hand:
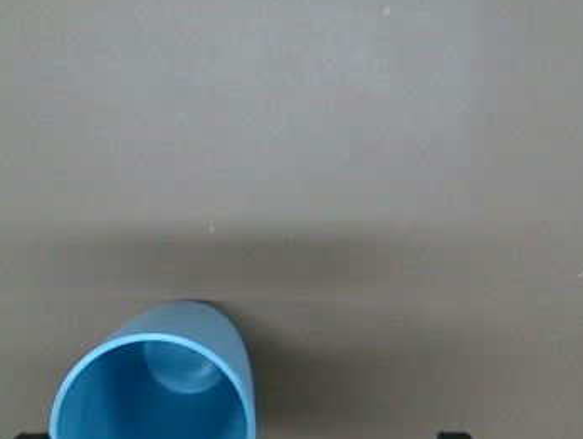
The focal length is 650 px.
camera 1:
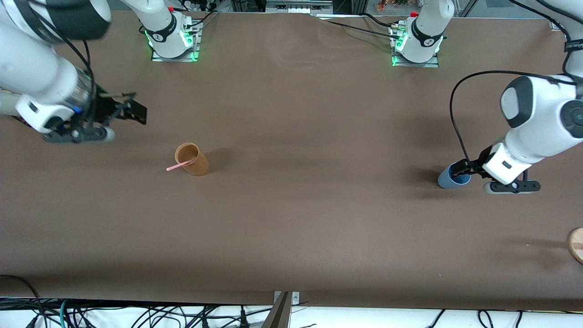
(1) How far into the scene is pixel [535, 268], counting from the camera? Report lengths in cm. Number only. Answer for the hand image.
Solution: 35.5
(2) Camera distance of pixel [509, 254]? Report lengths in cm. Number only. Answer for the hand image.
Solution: 35.3
